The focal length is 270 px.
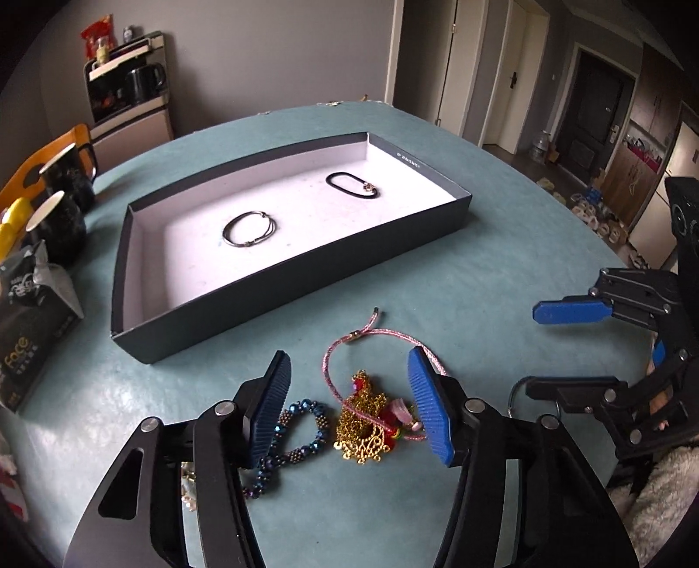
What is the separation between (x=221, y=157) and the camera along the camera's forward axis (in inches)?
13.08

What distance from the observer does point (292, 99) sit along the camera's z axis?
117.9cm

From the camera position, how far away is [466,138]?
206.3cm

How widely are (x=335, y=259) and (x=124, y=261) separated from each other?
0.17 metres

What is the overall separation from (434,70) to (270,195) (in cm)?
250.5

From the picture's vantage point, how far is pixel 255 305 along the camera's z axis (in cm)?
16.2

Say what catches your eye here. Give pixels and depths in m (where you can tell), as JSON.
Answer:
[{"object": "grey bangle", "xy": [249, 229]}, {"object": "dark shallow box", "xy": [306, 280], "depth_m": 0.173}, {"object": "black hair tie", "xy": [353, 185]}]

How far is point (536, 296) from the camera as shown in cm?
19.6

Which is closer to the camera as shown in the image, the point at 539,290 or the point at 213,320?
the point at 213,320

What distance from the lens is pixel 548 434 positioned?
54mm

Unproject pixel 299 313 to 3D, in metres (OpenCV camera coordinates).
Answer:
(-0.033, 0.016, 0.177)

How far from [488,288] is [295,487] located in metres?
0.20

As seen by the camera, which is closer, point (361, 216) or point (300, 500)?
point (300, 500)

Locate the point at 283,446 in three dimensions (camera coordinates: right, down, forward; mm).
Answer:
(-35, 84, 123)

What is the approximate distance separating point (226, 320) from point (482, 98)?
269.8 cm

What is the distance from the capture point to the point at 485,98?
5.810ft

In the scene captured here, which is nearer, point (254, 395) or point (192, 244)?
point (254, 395)

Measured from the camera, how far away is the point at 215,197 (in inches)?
9.83
